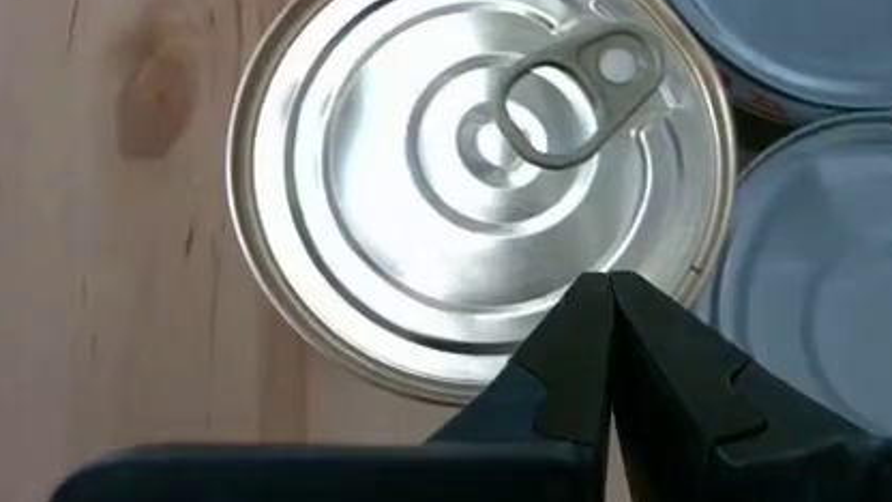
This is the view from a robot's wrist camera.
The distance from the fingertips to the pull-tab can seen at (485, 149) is 3.3 centimetres.
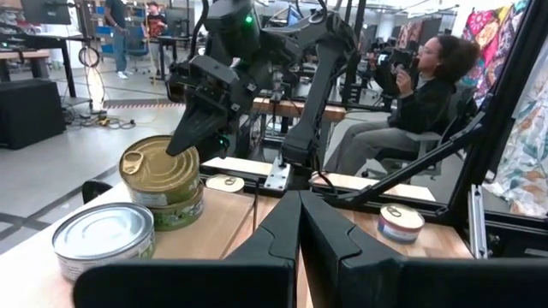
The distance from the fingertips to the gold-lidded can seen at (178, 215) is 24.0 centimetres.
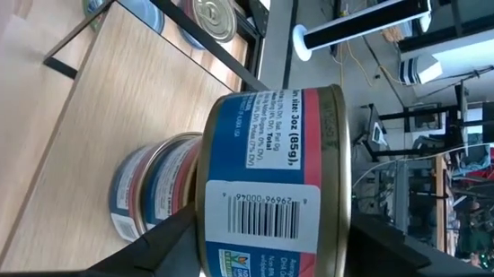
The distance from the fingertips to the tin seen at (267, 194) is 3.0 centimetres.
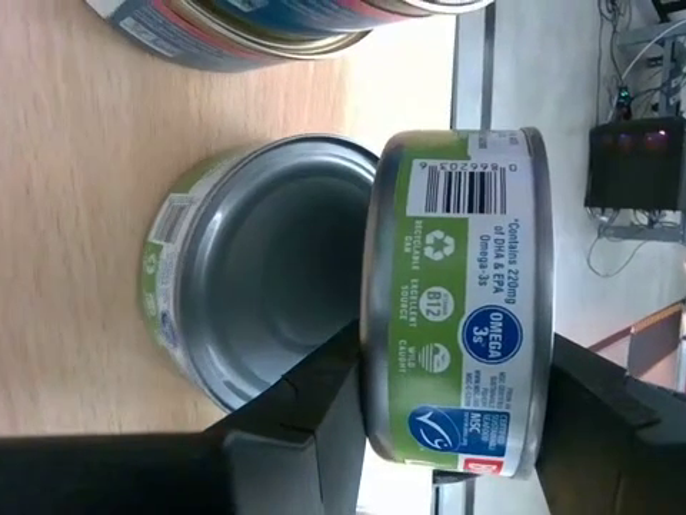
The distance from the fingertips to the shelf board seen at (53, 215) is 22.4 centimetres.
